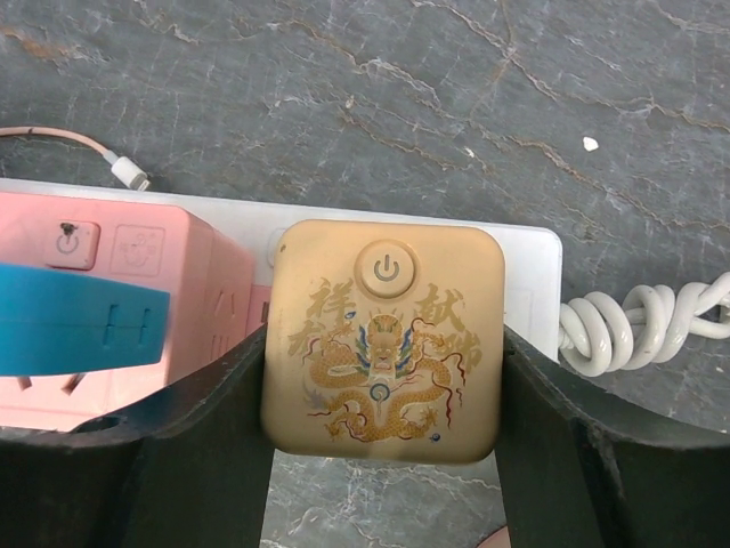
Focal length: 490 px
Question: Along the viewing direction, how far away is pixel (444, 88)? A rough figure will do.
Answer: Roughly 226 mm.

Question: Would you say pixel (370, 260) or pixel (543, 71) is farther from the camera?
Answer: Pixel (543, 71), it's more distant.

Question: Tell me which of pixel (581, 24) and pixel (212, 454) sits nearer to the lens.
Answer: Pixel (212, 454) is closer to the camera.

